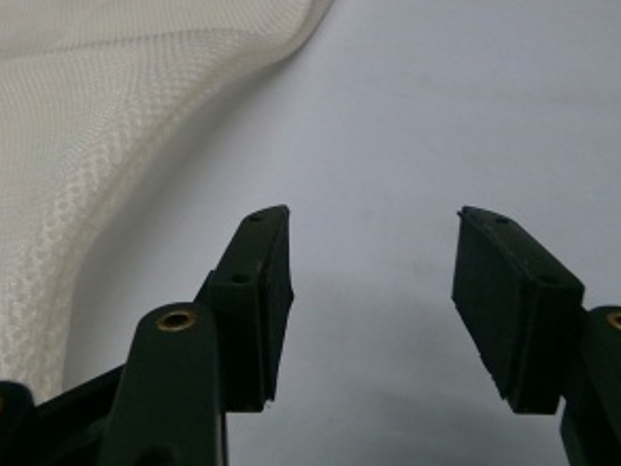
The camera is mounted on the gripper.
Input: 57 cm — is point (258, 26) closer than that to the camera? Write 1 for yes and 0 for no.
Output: 1
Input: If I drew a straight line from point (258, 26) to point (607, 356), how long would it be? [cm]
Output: 27.1 cm.
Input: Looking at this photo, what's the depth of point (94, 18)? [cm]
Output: 33.1 cm.
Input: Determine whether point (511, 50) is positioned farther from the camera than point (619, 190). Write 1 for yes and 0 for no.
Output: 1
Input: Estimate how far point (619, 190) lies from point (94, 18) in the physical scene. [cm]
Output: 34.3 cm.
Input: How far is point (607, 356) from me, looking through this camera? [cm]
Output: 6.2 cm.
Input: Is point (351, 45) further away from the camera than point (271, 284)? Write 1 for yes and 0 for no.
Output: 1
